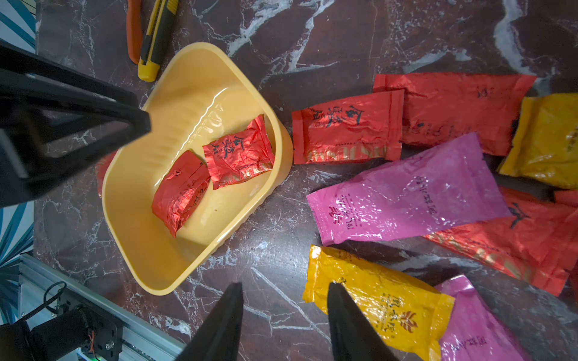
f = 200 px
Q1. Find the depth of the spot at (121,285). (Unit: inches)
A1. 14.2

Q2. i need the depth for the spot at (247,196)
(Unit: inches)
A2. 9.9

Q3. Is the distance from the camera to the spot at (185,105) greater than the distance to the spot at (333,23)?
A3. yes

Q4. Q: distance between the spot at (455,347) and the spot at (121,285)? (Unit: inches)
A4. 18.5

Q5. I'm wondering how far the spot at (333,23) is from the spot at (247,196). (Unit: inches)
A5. 7.9

